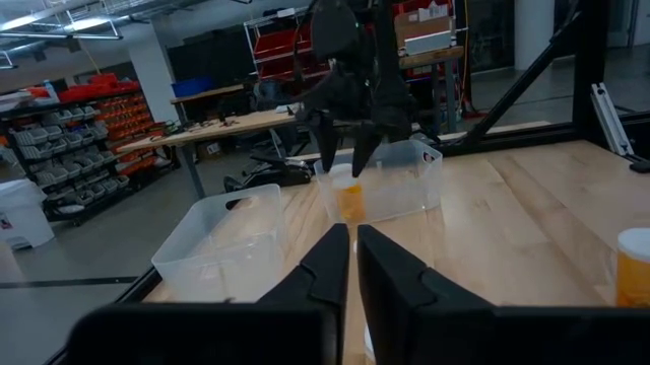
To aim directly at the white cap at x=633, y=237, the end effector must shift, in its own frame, down.
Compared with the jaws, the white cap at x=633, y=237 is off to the right.
